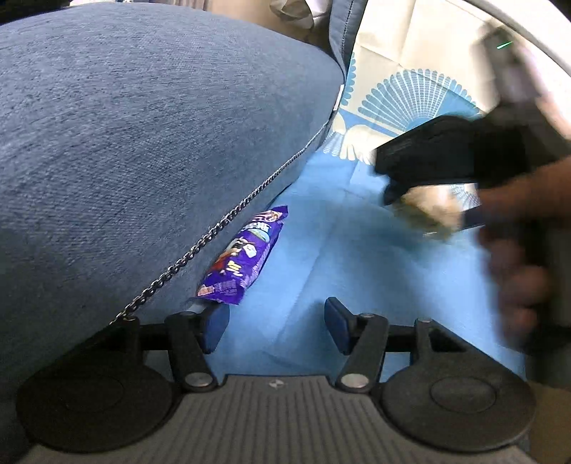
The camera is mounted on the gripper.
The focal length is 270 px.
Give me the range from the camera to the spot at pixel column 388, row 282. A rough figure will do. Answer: 21 cm
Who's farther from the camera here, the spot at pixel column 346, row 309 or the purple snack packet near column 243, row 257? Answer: the purple snack packet near column 243, row 257
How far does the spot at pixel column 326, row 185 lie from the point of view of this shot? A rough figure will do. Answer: 32 cm
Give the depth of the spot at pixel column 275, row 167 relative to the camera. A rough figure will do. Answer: 21 cm
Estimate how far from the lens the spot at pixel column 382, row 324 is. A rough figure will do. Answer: 9 cm
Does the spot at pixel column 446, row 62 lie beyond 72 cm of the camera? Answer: no
